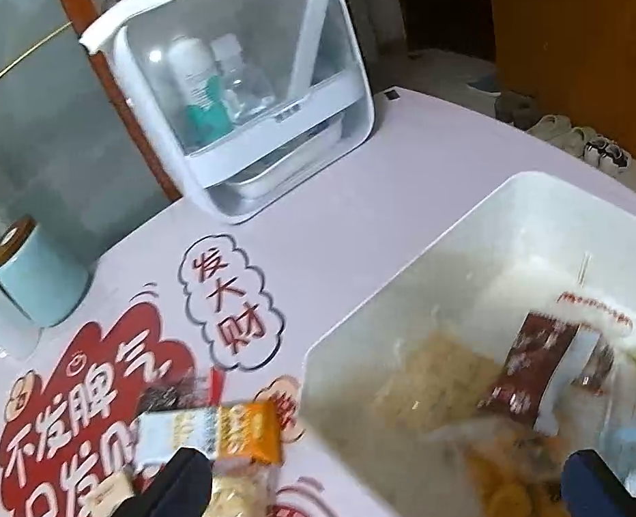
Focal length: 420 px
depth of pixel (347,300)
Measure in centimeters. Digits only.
35.8
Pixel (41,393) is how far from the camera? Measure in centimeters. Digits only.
41.6
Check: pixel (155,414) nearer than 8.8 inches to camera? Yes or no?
no
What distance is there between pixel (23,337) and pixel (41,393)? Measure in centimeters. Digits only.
11.0
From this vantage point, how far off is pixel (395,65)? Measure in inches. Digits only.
105.5
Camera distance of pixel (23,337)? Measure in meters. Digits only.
0.477
